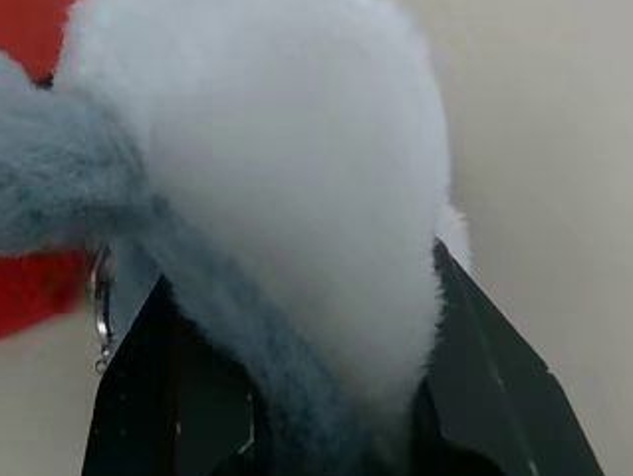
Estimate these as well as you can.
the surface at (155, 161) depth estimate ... 0.063 metres
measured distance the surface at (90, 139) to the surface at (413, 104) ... 0.028 metres
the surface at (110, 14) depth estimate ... 0.069 metres
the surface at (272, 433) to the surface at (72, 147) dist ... 0.028 metres
